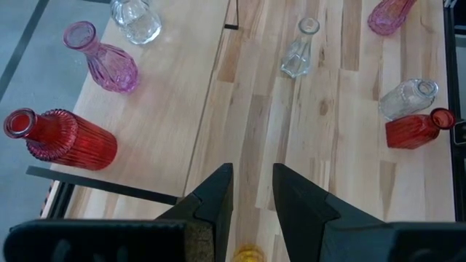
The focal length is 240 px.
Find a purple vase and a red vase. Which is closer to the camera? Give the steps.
Purple vase: pixel (111, 62), depth ~ 30.3 cm
Red vase: pixel (67, 141), depth ~ 25.0 cm
Comparison: 25.0 < 30.3
Closer: red vase
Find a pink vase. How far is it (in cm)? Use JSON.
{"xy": [387, 17], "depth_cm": 50.5}
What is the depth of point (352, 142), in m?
0.472
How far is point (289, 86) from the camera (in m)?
0.512
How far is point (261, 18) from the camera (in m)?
0.564
